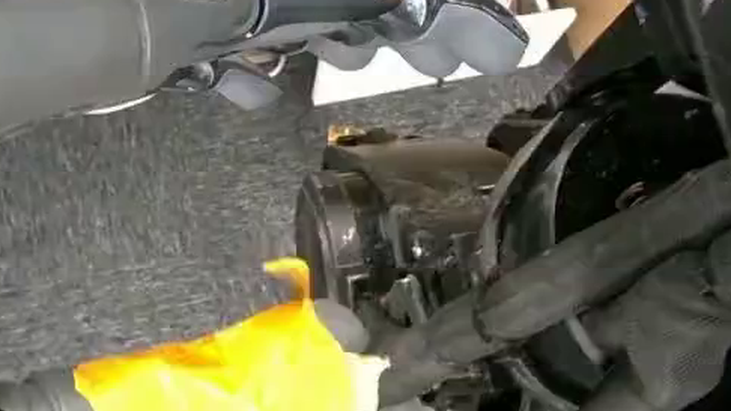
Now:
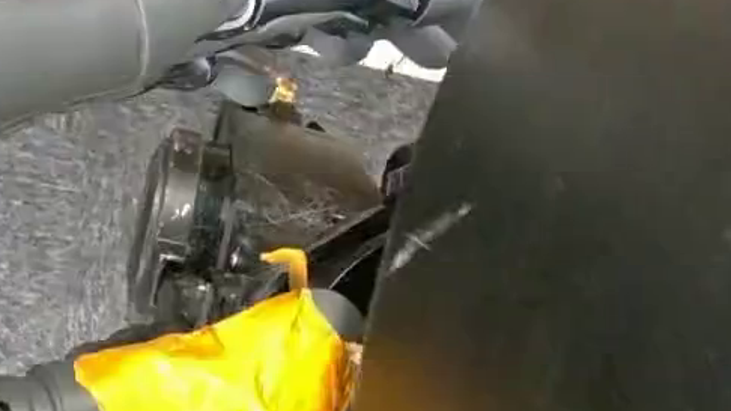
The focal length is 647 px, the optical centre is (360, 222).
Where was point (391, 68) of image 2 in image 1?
[442, 80]
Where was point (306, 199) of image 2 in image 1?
[450, 183]
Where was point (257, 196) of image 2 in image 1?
[408, 196]
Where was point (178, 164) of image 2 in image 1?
[327, 199]
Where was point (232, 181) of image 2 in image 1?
[379, 196]
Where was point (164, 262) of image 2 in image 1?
[352, 284]
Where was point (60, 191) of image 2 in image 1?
[199, 305]
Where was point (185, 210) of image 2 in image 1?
[351, 233]
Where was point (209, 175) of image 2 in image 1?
[357, 199]
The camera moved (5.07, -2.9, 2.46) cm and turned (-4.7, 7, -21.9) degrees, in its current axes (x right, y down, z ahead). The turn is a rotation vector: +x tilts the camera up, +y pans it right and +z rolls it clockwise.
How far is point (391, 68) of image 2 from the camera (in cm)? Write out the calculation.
In image 1: (442, 80)
Lens distortion: small
Corrected for the turn = (442, 80) rotated by (4.7, -7, 21.9) degrees = (422, 53)
Disparity in x = 422 - 391 = 31 px
Pixels from centre = 422 - 360 = 62 px
Depth = (focal length × move right - pixels from centre × move ahead) / disparity = (647 × 5.07 - 62 × 2.46) / 31 = (3280.29 - 152.52) / 31 = 3127.77 / 31 = 100.9 cm
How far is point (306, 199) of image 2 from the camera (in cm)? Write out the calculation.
In image 1: (450, 183)
Lens distortion: small
Corrected for the turn = (450, 183) rotated by (4.7, -7, 21.9) degrees = (391, 153)
Disparity in x = 391 - 306 = 85 px
Pixels from centre = 391 - 360 = 31 px
Depth = (focal length × move right - pixels from centre × move ahead) / disparity = (647 × 5.07 - 31 × 2.46) / 85 = (3280.29 - 76.26) / 85 = 3204.03 / 85 = 37.7 cm
